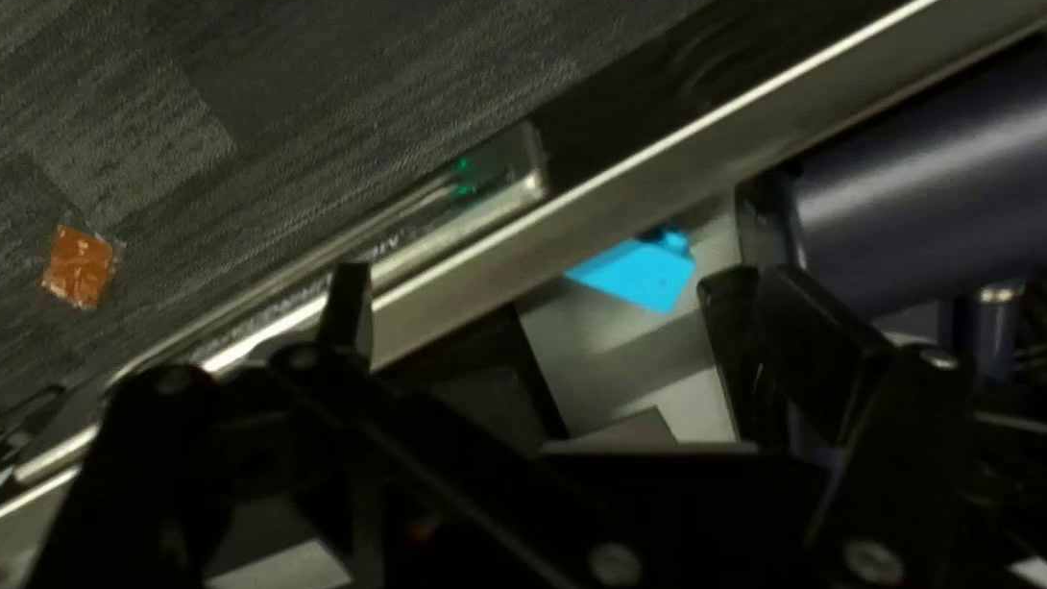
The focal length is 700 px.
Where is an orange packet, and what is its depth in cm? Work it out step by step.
Position in the image: (79, 264)
Endpoints: (49, 258), (110, 279)
Apparent span = sqrt((110 - 49)^2 + (279 - 258)^2) = 65 px
Real span: about 11.6 cm
Distance = focal length * real span / apparent span = 700 * 11.6 / 65 = 124.9 cm
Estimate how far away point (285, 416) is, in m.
0.108
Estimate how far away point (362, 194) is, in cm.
122.6
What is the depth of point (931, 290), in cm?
19.6
